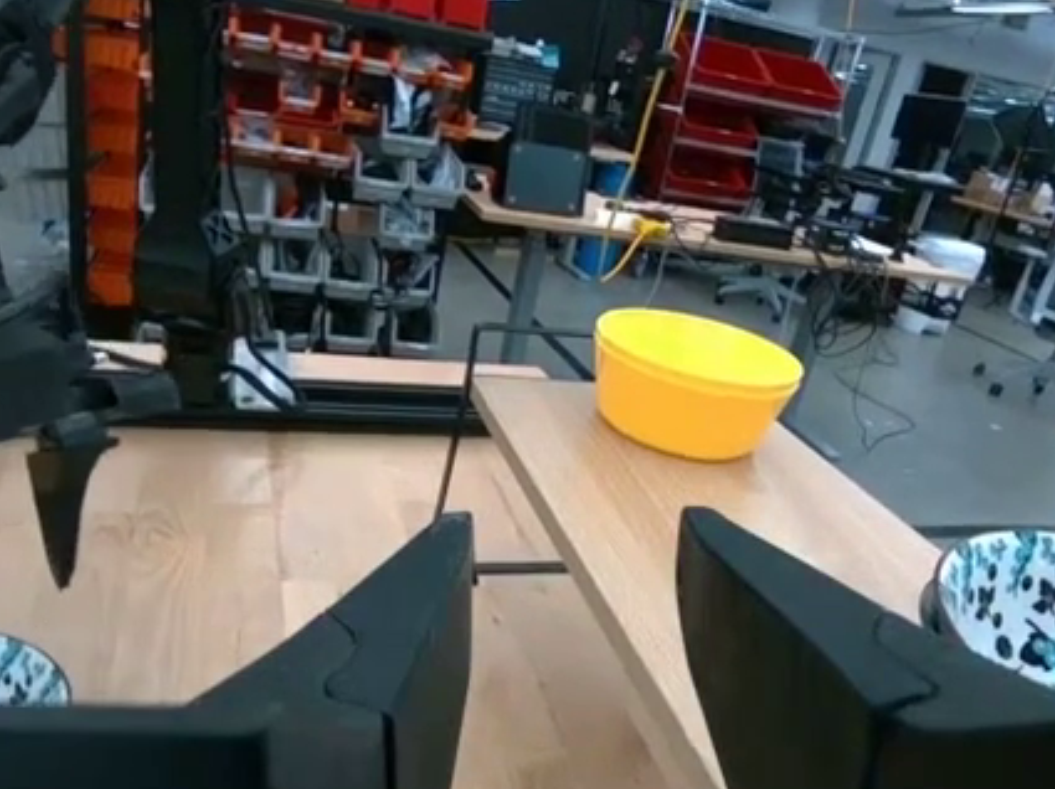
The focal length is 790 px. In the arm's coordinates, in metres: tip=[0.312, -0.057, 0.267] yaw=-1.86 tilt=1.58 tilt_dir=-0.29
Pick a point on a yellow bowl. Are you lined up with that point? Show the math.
Yellow bowl: at (698, 383)
Where the gripper would land, going straight down: below the image
Error right in the image ~ 0.107 m
Error up in the image ~ 0.293 m
Image right, in the arm's axes = (cos(yaw), sin(yaw)) = (cos(-1.86), sin(-1.86)) = (-0.285, -0.958)
Image up, in the arm's axes = (-sin(yaw), cos(yaw)) = (0.958, -0.285)
Move = error right * image right + error up * image up = 0.107 * (-0.285, -0.958) + 0.293 * (0.958, -0.285) = (0.250, -0.186) m
Target = tip + move = (0.312, -0.057) + (0.250, -0.186) = (0.562, -0.243) m
Distance to move = sqrt(0.250**2 + (-0.186)**2) = 0.312 m
Lined up (within 0.02 m)? 0.312 >= 0.02, so no
